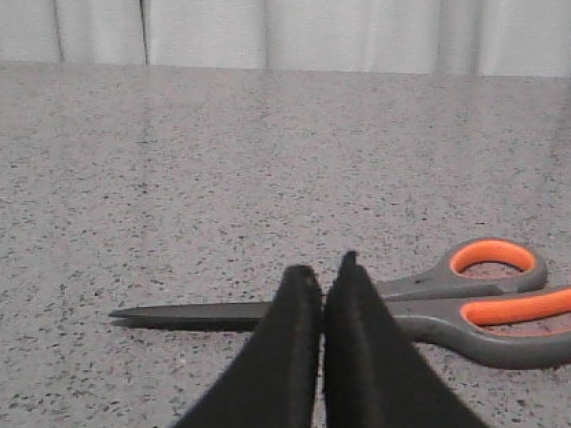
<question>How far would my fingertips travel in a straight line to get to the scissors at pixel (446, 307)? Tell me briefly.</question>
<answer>The scissors at pixel (446, 307) lies roughly 16.9 centimeters from the fingertips.</answer>
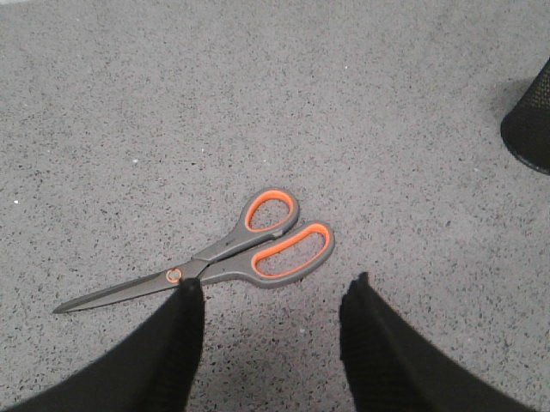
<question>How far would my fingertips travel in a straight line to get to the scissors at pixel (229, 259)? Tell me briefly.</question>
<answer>The scissors at pixel (229, 259) lies roughly 19.6 centimeters from the fingertips.</answer>
